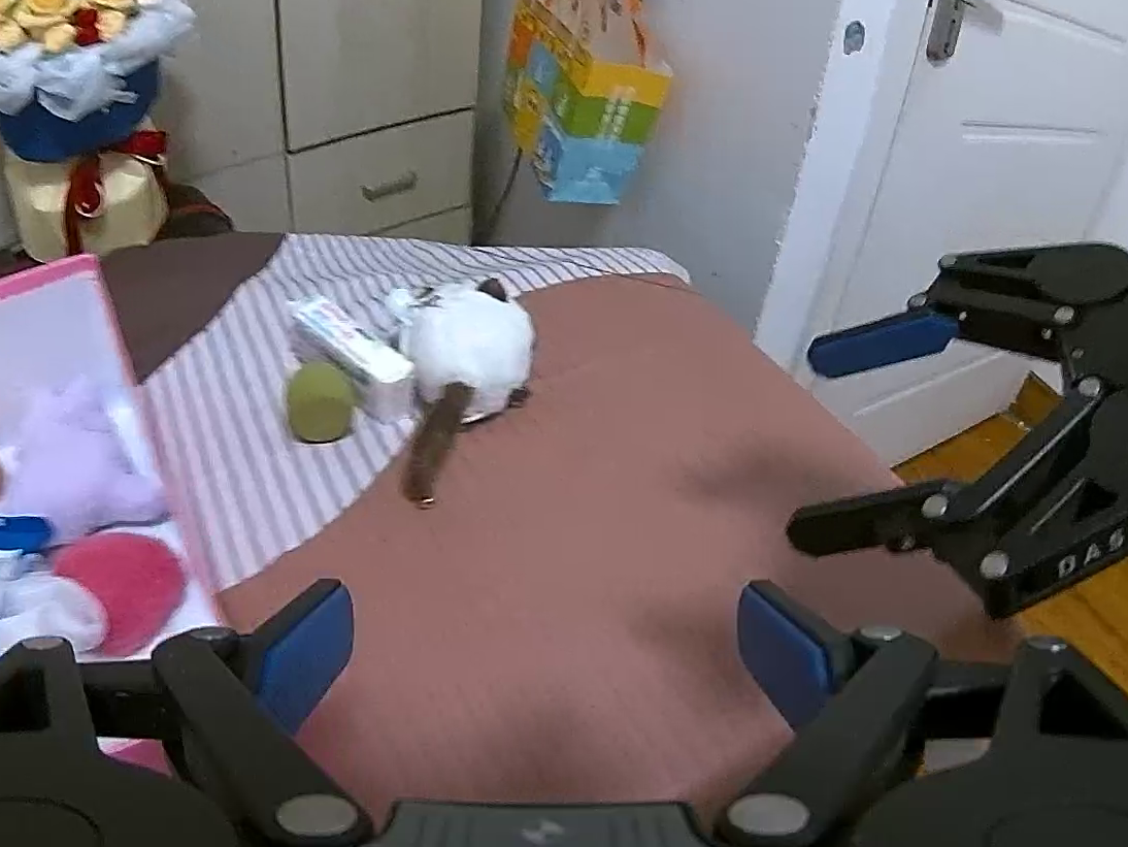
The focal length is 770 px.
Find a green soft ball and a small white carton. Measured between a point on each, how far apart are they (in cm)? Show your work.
Green soft ball: at (321, 401), depth ≈ 41.2 cm
Small white carton: at (350, 339), depth ≈ 42.9 cm
Offset in the image plane ≈ 3.7 cm
Depth offset = 42.9 - 41.2 = 1.7 cm
Straight-line distance = √(offset in the image plane² + depth offset²) = √(3.7² + 1.7²) = 4.1 cm
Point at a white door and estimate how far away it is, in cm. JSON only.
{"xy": [994, 87], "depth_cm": 81.7}
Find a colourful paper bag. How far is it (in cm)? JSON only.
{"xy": [582, 107], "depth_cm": 83.8}
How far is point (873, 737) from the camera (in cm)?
7.1
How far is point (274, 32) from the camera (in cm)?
94.8
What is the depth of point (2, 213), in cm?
82.8
